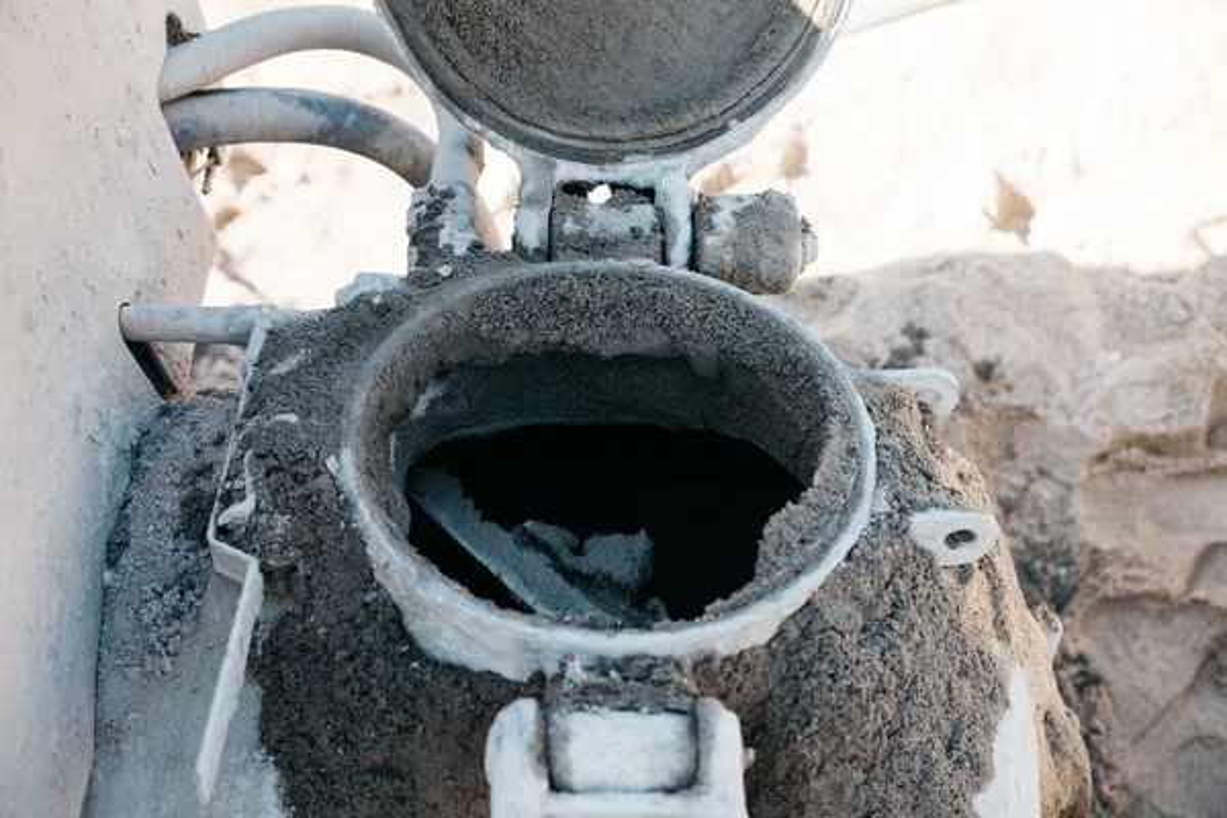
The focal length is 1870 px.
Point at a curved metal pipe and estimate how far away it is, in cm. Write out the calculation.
Location: (313, 129)
Endpoints: (166, 105), (473, 178)
Size in pixels = sqrt((473 - 166)^2 + (178 - 105)^2) = 316 px
Actual size: about 23.0 cm
Depth = focal length * actual size / size in pixels = 1870 * 23.0 / 316 = 136.1 cm
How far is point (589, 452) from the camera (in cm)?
117.6
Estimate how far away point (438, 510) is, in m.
1.135
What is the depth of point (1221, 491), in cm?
143.9
